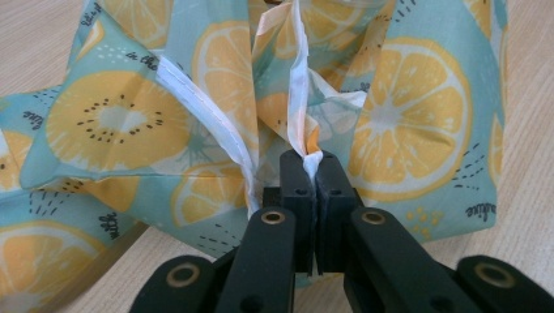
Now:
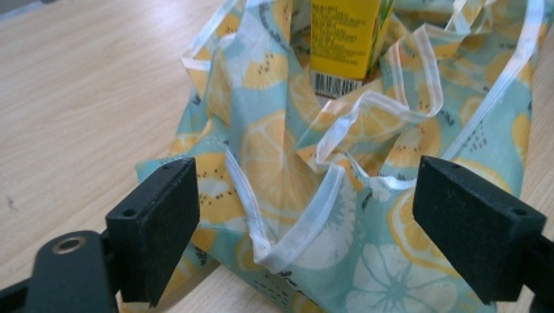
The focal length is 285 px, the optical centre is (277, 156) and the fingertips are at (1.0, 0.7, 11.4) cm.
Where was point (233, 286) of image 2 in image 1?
[161, 257]
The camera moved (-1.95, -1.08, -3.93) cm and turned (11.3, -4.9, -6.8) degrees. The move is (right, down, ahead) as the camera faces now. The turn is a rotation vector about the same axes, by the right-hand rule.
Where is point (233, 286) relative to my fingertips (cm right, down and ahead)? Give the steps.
In image 1: (161, 257)
Lens distortion: small
With the camera's turn undone = (161, 257) rotated by (-11.3, 4.9, 6.8) degrees = (165, 306)
Disparity in x = 165 - 233 = -68 px
Pixels from centre = 165 - 277 = -112 px
Depth = (focal length × move right - pixels from centre × move ahead) / disparity = (285 × (-1.95) - (-112) × (-3.93)) / (-68) = (-555.75 - 440.16) / (-68) = -995.91 / (-68) = 14.6 cm
Right of the camera = (x - centre x) × depth / focal length = (233 - 277) × 14.6 / 285 = -2.3 cm
Down from the camera = (y - centre y) × depth / focal length = (286 - 156) × 14.6 / 285 = 6.7 cm
From the fingertips = (right, down, depth) - fingertips = (-2.3, 6.7, 14.6) - (1.0, 0.7, 11.4) = (-3.3, 6.0, 3.2) cm
Would closing now pinch that exact spot? no
